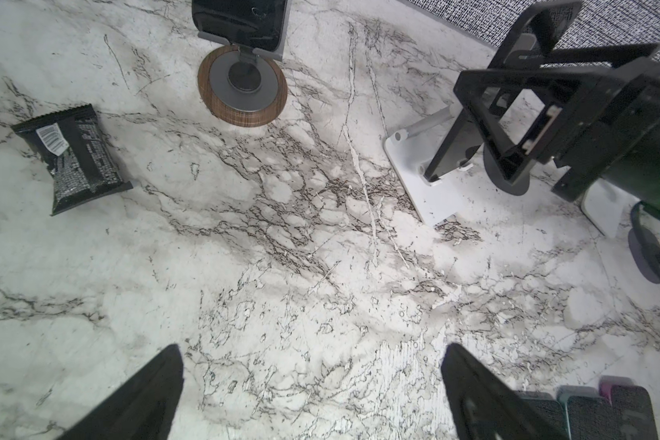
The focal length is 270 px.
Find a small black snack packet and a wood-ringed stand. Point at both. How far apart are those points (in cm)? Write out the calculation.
Small black snack packet: pixel (72, 157), depth: about 20.5 cm
Wood-ringed stand: pixel (243, 87), depth: about 27.6 cm
Difference across the image: about 14.0 cm
Depth difference = 27.6 - 20.5 = 7.1 cm
Straight-line distance = sqrt(difference across the image^2 + depth difference^2) = sqrt(14.0^2 + 7.1^2) = 15.7 cm
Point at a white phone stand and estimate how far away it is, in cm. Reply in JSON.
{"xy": [427, 194], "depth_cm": 31.5}
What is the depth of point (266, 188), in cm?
26.9
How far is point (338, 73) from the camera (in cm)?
33.5
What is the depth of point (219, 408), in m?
0.211
